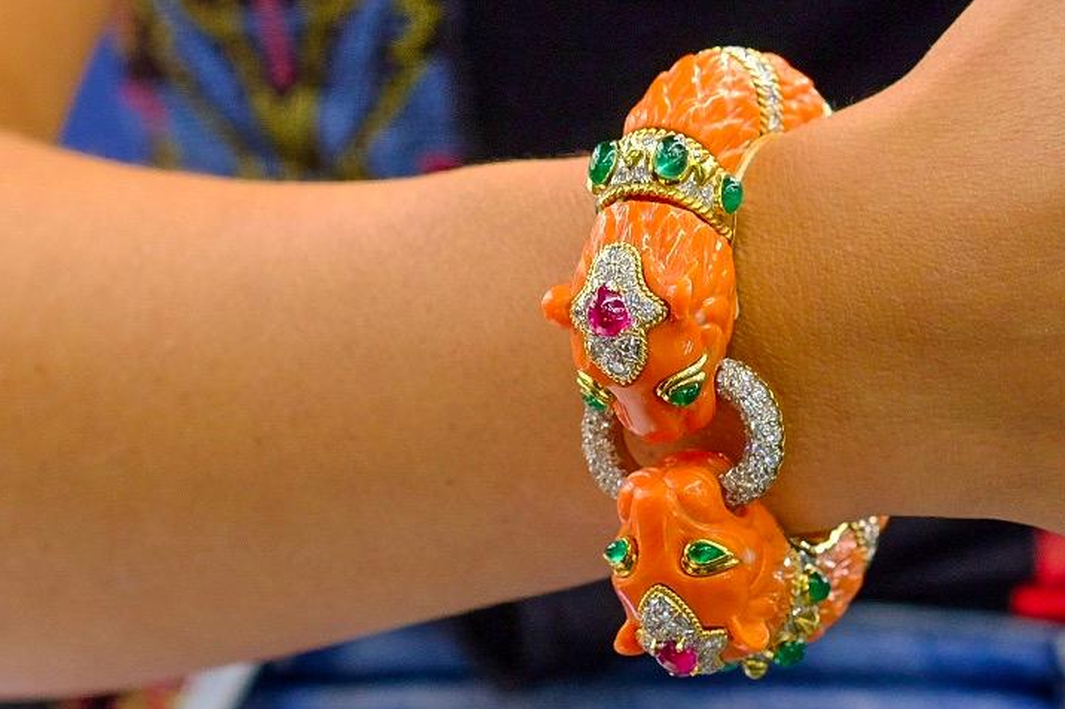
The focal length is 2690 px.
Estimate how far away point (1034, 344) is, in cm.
35.4
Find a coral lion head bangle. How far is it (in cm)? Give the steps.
Position in the image: (681, 379)
Edge pixels: (667, 73), (719, 671)
Apparent size = sqrt((719 - 667)^2 + (671 - 73)^2) = 600 px
Real size: about 8.0 cm
Depth = focal length * real size / apparent size = 2690 * 8.0 / 600 = 35.9 cm
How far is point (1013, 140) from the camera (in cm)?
35.3
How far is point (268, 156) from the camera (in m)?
0.48
